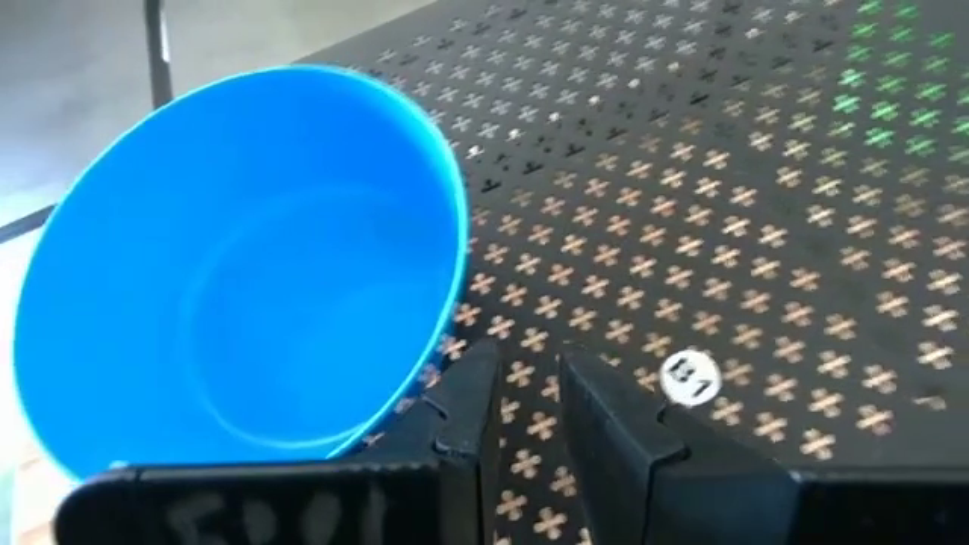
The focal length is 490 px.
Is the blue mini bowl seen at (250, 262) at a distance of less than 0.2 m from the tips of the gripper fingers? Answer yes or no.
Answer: Yes.
